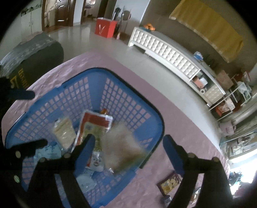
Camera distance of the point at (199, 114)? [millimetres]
approximately 1099 millimetres
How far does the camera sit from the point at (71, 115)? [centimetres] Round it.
approximately 19 centimetres
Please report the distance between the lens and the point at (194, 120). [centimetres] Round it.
approximately 101 centimetres
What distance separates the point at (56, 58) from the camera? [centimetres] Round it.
approximately 45 centimetres
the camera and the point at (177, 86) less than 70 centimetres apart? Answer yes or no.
no
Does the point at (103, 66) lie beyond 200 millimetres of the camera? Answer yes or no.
yes
